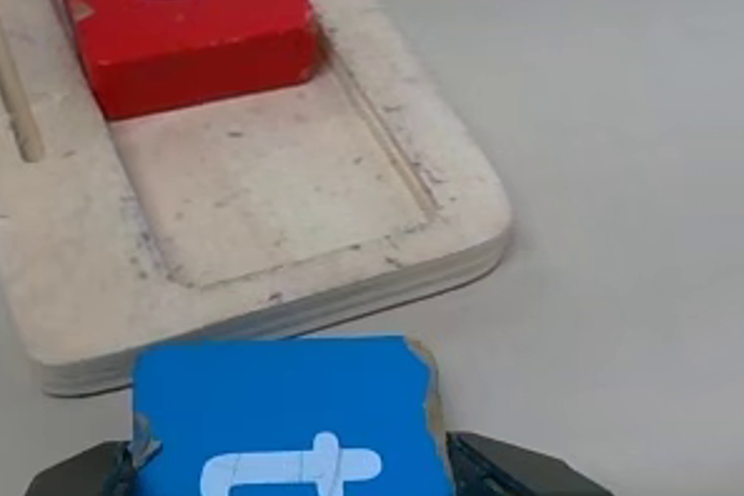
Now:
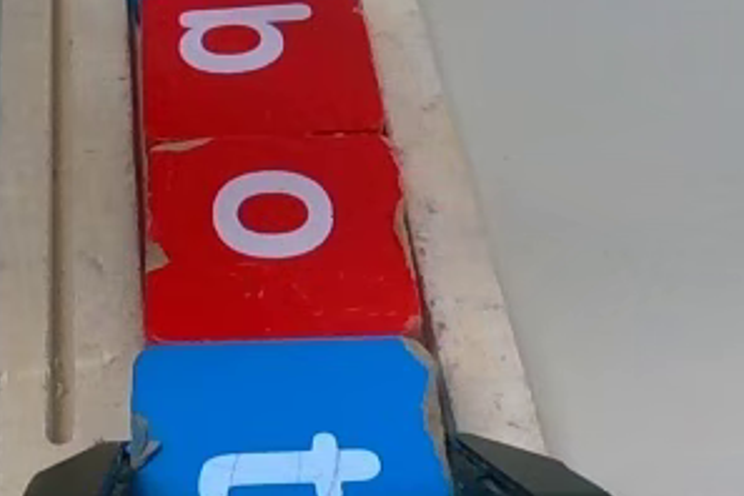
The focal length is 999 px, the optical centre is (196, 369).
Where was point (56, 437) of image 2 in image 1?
[30, 158]
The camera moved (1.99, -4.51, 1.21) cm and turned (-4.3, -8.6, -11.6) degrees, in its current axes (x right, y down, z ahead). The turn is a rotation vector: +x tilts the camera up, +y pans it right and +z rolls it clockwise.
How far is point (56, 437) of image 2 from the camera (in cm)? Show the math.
Match in image 1: (30, 158)
Lens distortion: small
Without the rotation = (30, 158) rotated by (4.3, 8.6, 11.6) degrees = (232, 67)
Disparity in y = 67 - 437 = -370 px
Pixels from centre = 67 - 369 = -302 px
Depth = (focal length * move down - pixels from centre * move ahead) / disparity = (999 * (-4.51) - (-302) * 1.21) / (-370) = (-4505.49 - (-365.42)) / (-370) = -4140.07 / (-370) = 11.2 cm
